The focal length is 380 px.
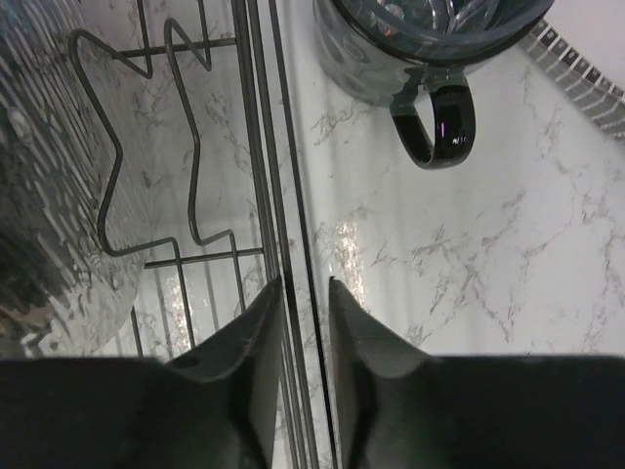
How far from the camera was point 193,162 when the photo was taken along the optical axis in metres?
0.217

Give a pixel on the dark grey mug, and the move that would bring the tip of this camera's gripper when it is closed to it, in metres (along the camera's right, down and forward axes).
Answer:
[430, 50], offset (0.042, -0.082, -0.023)

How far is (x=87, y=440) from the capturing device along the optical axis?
31 mm

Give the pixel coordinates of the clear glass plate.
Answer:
(39, 176)

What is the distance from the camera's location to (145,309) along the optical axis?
22.7cm

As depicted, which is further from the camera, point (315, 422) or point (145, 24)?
point (315, 422)

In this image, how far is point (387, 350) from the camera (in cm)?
8.1

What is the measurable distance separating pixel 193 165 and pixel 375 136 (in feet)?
0.345

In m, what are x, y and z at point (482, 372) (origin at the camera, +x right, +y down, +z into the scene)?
(0.016, 0.012, 0.034)

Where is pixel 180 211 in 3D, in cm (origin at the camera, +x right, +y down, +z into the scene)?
(-7.6, -1.4, 22.1)

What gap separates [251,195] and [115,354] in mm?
127

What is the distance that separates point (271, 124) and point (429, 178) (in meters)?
0.096

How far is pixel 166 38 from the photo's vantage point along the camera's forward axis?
0.210 metres

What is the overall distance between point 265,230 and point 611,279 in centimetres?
21.4

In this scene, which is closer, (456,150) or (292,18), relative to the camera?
(456,150)

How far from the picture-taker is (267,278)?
227mm

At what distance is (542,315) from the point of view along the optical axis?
23.4 centimetres

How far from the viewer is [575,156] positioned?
0.734ft

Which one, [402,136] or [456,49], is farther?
[402,136]
